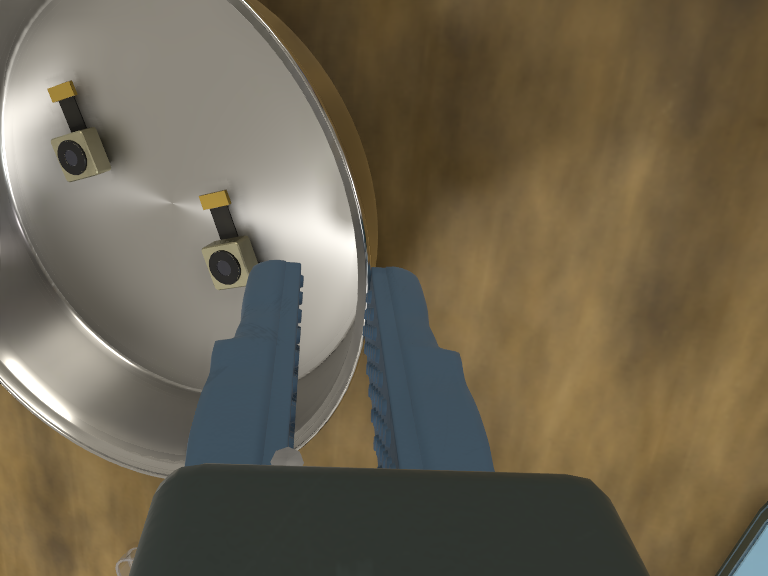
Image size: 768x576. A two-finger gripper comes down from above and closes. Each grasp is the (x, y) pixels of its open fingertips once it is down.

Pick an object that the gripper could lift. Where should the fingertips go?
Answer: [[46, 165], [134, 139]]

